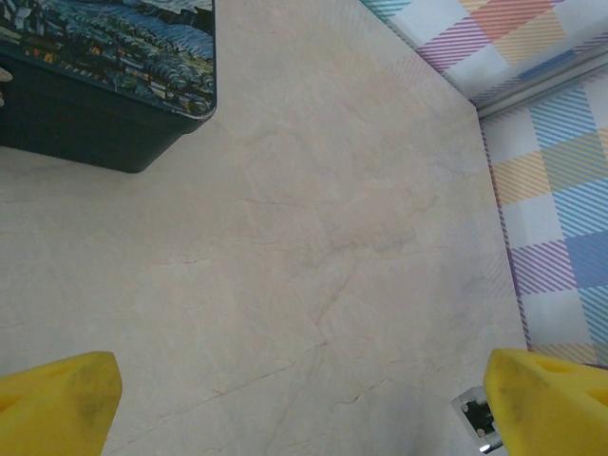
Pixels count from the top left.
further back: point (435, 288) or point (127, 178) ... point (435, 288)
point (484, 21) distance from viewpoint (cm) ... 56
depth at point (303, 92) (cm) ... 35
